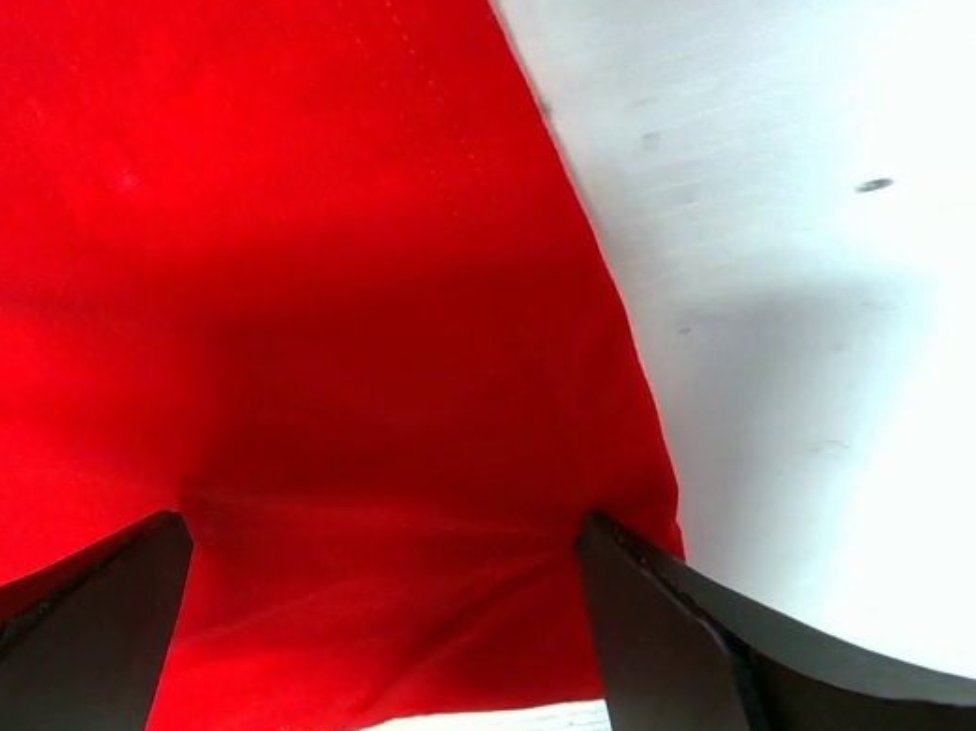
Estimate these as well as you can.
forward fingertip travel left to the red cloth near (x=240, y=261) - 2.0 centimetres
lateral correction for the red cloth near (x=240, y=261) - 2.3 centimetres left
